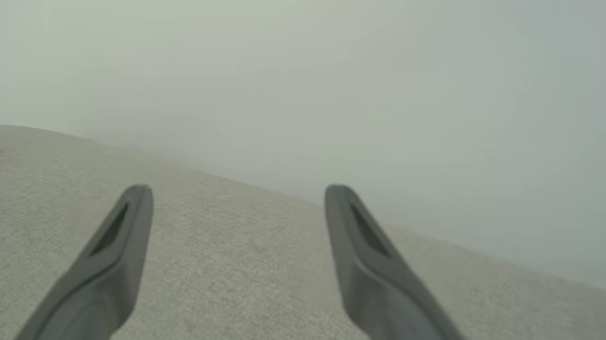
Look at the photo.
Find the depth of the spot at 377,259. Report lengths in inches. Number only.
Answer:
3.3
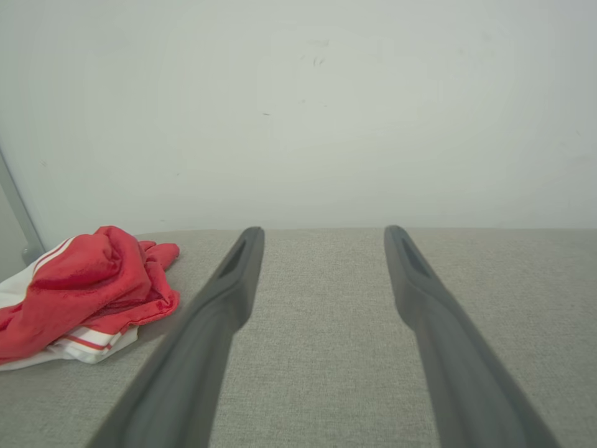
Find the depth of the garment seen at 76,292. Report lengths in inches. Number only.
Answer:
10.7
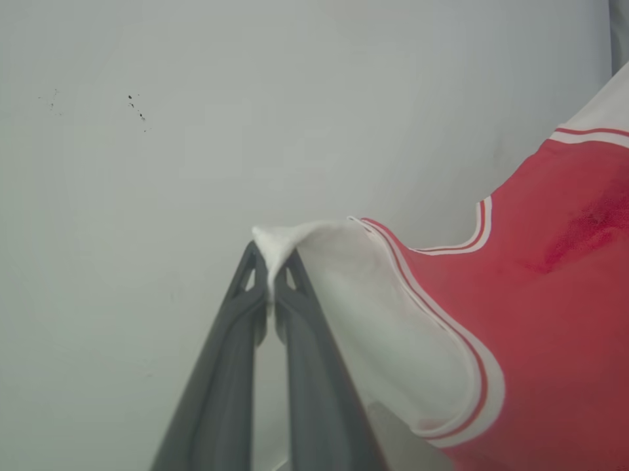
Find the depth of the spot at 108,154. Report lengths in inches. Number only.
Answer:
15.1
